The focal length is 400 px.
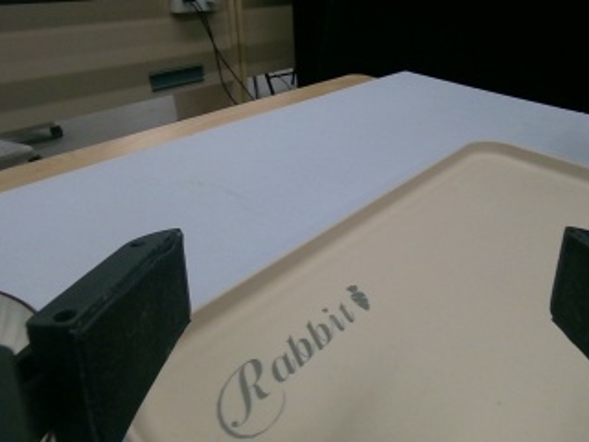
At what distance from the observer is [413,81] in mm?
595

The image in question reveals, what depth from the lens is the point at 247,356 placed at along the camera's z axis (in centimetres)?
19.0

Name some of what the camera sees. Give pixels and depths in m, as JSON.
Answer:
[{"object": "tray", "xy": [488, 277], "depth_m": 0.231}]

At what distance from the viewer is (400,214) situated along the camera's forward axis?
0.29 metres

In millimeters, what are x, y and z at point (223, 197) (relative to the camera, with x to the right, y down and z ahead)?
(-54, -18, 315)

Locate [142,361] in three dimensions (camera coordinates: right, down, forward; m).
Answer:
(-0.028, 0.026, 0.077)

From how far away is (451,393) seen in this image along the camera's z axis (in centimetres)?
17.0

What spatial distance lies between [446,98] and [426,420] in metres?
0.47

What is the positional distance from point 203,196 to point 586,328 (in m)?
0.28

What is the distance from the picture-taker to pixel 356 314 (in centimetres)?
21.0

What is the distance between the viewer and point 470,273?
0.23 metres

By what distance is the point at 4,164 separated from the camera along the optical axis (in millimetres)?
1439

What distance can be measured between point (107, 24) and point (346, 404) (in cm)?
134.3

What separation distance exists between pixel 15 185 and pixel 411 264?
13.90 inches

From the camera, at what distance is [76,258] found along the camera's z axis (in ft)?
0.84

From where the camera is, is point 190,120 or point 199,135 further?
point 190,120

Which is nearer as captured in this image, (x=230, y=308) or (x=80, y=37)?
(x=230, y=308)

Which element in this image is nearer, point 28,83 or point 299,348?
point 299,348
